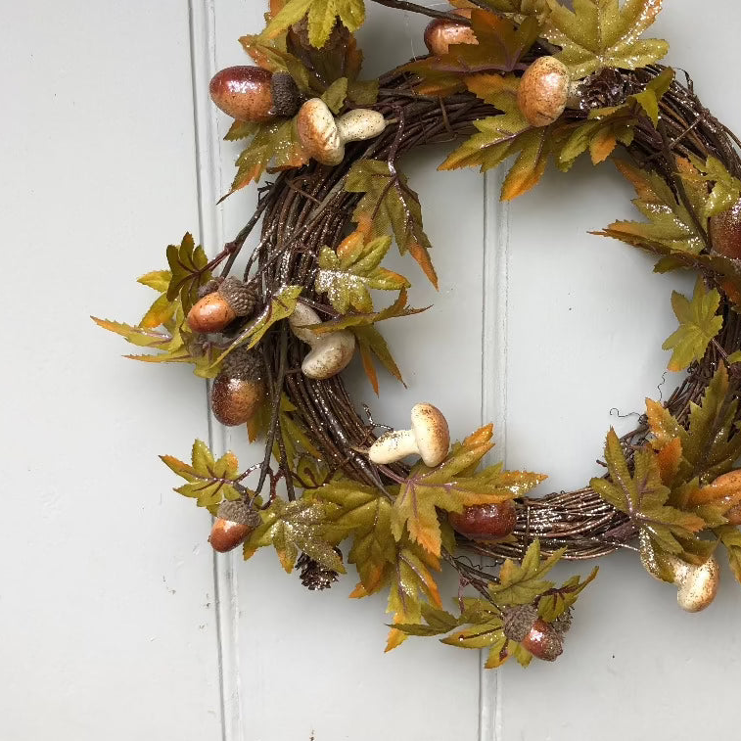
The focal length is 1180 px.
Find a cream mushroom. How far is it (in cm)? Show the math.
Pixel: (334, 129)
Edge pixels: (298, 134), (386, 123)
Apparent size = √((386 − 298)² + (134 − 123)²) = 89 px
Real size ≈ 3.9 cm
Distance = focal length × real size / apparent size = 1180 × 3.9 / 89 = 51.7 cm
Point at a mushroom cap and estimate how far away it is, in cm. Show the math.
Pixel: (430, 433)
Edge pixels: (423, 403), (438, 464)
Apparent size = √((438 − 423)² + (464 − 403)²) = 63 px
Real size ≈ 2.8 cm
Distance = focal length × real size / apparent size = 1180 × 2.8 / 63 = 52.4 cm
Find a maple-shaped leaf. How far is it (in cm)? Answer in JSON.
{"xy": [604, 14], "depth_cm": 52.1}
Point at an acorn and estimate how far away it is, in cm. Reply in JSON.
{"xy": [736, 495], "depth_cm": 55.9}
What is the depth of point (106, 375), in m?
0.586
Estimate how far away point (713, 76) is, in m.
0.585
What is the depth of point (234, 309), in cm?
51.8
